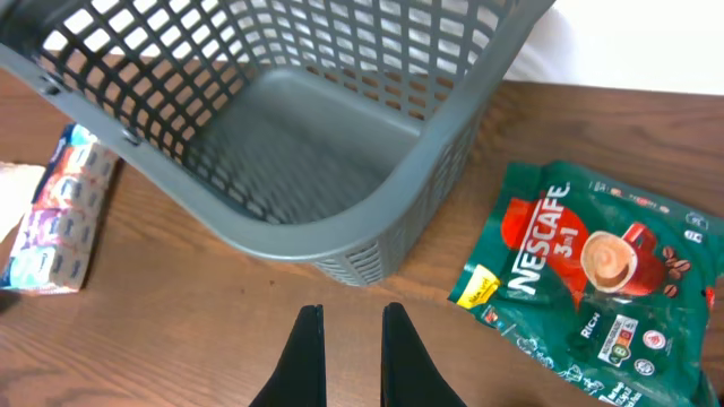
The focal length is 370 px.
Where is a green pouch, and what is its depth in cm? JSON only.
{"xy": [594, 267], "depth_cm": 34.7}
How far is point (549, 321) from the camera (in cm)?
33.2
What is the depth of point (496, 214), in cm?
42.1
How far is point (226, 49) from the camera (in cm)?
51.6
